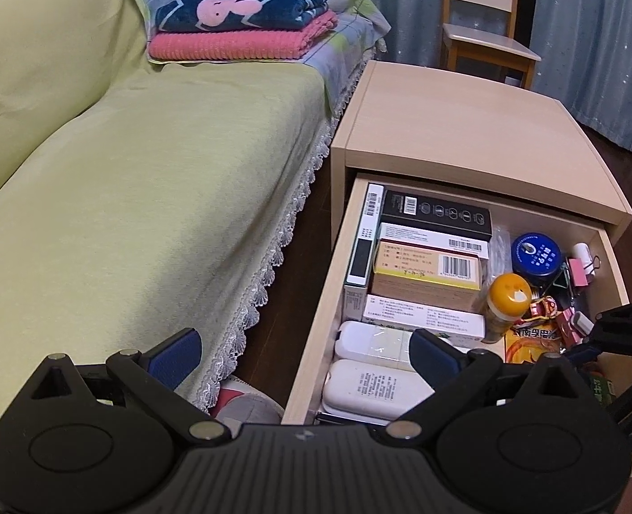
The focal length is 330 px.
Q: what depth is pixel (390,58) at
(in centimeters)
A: 147
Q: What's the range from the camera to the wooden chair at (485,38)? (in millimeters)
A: 1029
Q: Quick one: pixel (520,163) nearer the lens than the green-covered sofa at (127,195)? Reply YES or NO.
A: YES
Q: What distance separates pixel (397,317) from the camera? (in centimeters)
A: 31
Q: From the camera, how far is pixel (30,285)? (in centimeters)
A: 33
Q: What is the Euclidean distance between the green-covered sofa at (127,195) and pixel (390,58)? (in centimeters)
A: 155
